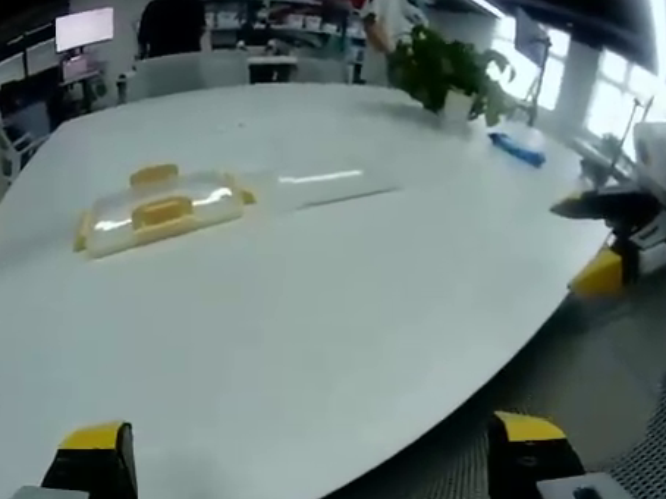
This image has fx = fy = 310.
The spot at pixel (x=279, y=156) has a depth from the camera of 45.2 centimetres.
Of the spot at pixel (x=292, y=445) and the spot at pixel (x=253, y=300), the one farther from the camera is the spot at pixel (x=253, y=300).
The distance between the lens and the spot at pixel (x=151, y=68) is 84.9 centimetres.
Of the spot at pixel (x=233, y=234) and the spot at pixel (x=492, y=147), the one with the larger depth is the spot at pixel (x=492, y=147).
